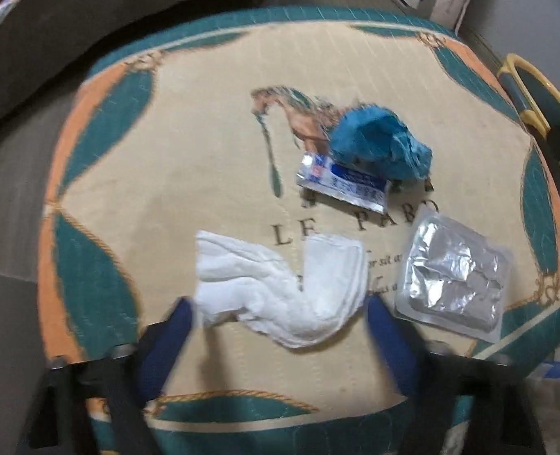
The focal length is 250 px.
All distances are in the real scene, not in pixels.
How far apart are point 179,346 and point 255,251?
0.215 ft

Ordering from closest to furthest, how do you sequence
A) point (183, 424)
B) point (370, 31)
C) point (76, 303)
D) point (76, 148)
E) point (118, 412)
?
point (118, 412), point (183, 424), point (76, 303), point (76, 148), point (370, 31)

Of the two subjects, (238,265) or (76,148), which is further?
(76,148)

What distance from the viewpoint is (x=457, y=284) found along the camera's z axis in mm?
119

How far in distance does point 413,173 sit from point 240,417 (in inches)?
6.47

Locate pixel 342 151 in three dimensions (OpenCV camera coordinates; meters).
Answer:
(0.032, -0.039, 0.124)

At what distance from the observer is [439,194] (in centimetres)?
14.7

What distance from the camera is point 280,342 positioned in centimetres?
12.1

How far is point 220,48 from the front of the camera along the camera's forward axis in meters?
0.192

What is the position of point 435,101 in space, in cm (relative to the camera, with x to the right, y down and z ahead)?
(13.8, -11.3, 17.2)

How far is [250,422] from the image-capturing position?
106 mm

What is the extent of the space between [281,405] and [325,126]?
177 mm

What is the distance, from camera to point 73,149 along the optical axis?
165 mm

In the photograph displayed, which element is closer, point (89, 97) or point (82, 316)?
point (82, 316)

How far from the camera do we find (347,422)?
0.104m

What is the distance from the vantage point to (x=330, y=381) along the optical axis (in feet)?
0.371

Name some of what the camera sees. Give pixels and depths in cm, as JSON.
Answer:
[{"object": "crumpled blue paper", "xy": [379, 146], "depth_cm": 11.5}, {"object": "small blue-and-white wrapper", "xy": [342, 183], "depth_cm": 14.0}, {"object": "white tissue", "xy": [280, 289], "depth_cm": 12.0}]

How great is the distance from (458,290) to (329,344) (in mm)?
83
